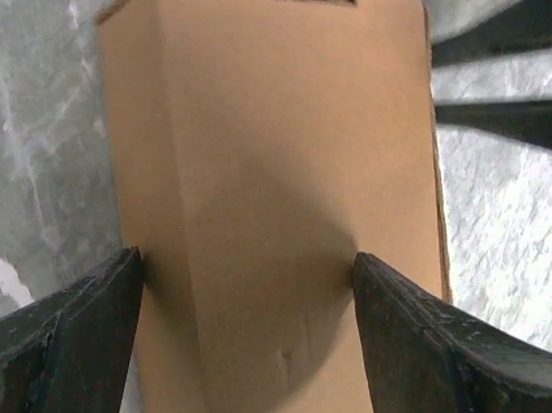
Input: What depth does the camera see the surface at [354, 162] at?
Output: ~0.148 m
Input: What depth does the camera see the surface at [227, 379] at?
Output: ~0.130 m
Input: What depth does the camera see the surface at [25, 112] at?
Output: ~0.143 m
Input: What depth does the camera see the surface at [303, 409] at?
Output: ~0.145 m
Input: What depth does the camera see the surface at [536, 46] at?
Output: ~0.151 m
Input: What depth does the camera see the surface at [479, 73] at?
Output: ~0.271 m
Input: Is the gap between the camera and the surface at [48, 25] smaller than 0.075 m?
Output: nope
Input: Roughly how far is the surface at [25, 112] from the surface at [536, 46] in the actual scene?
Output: ~0.150 m
